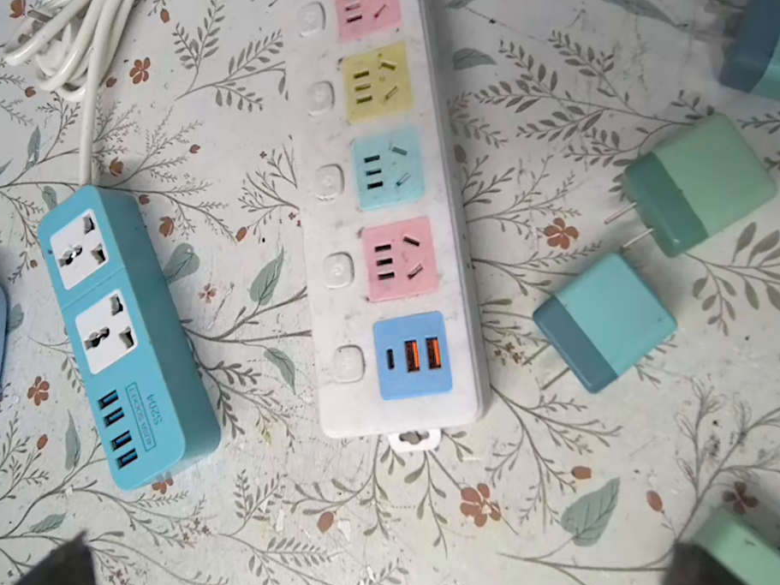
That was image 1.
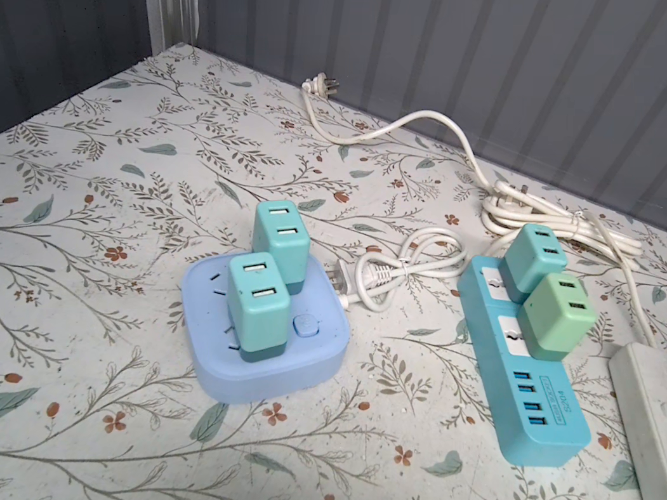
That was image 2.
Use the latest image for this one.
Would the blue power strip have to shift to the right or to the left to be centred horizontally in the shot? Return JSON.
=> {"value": "left"}
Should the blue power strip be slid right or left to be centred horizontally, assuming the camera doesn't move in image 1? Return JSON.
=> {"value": "right"}
